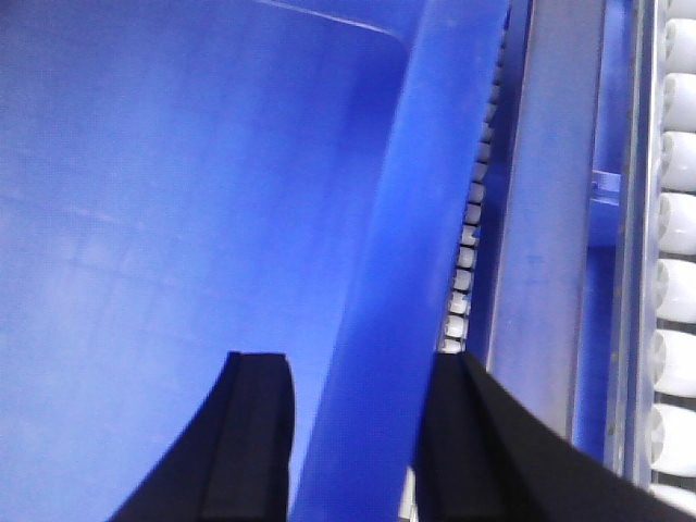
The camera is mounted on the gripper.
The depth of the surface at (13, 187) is 26 centimeters.
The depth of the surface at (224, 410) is 9 centimeters.
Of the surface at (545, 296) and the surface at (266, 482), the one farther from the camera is the surface at (545, 296).
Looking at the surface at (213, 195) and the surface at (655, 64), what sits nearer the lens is the surface at (213, 195).
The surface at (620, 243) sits 28 centimeters from the camera.
